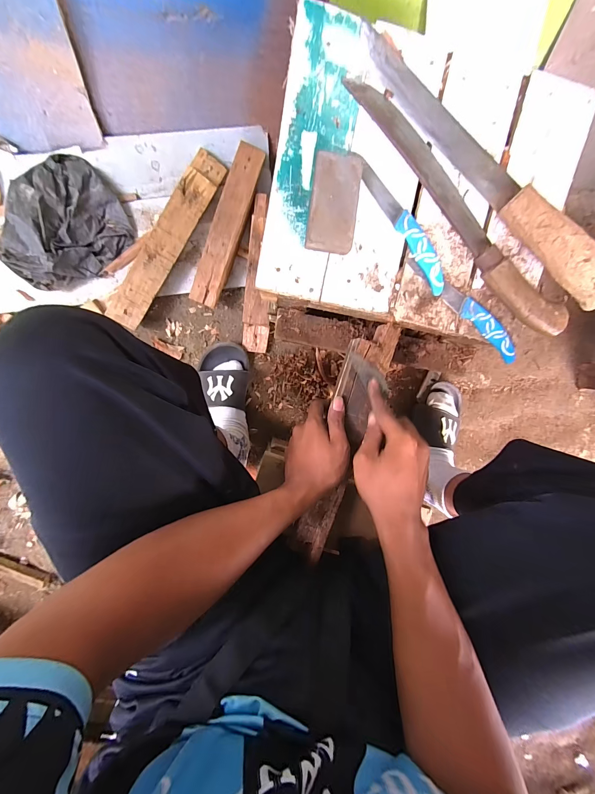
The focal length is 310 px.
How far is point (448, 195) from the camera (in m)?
0.329
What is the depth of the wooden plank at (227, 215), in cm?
60.0
